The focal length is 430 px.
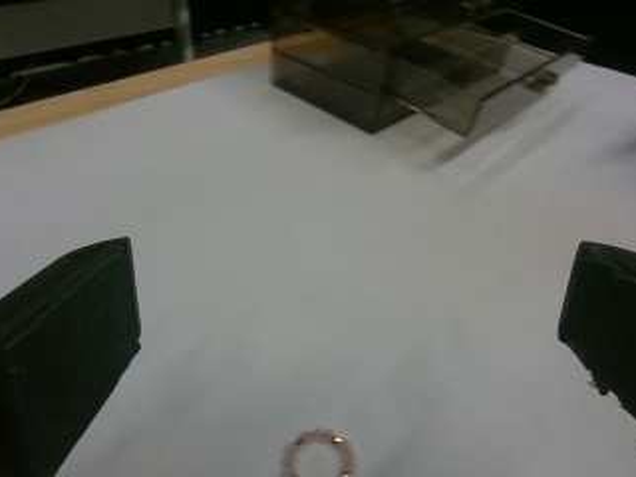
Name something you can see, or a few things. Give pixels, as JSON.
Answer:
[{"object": "small pink beaded ring", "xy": [320, 454]}]

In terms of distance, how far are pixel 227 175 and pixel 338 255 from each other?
106 mm

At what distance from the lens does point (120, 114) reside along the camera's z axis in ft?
1.168

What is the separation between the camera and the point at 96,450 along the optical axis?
16.1cm

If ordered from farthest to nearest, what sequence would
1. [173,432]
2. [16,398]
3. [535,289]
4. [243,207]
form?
[243,207], [535,289], [173,432], [16,398]

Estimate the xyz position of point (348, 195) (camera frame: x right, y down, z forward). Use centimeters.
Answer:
(2.1, -2.9, 29.7)

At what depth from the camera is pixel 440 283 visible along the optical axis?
24.3 centimetres

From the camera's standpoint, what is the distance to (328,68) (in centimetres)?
36.5

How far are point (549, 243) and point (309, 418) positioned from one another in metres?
0.195

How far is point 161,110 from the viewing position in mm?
368

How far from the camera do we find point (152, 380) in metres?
0.184

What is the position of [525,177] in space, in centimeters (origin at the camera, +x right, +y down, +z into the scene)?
(15.9, -4.7, 33.3)

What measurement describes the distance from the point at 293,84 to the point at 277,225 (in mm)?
194

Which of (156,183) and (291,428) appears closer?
(291,428)

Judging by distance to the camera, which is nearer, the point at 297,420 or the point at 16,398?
the point at 16,398

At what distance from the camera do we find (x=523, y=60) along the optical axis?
469mm

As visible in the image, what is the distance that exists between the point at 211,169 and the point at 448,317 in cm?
18.8

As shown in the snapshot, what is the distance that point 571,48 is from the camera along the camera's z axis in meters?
0.425
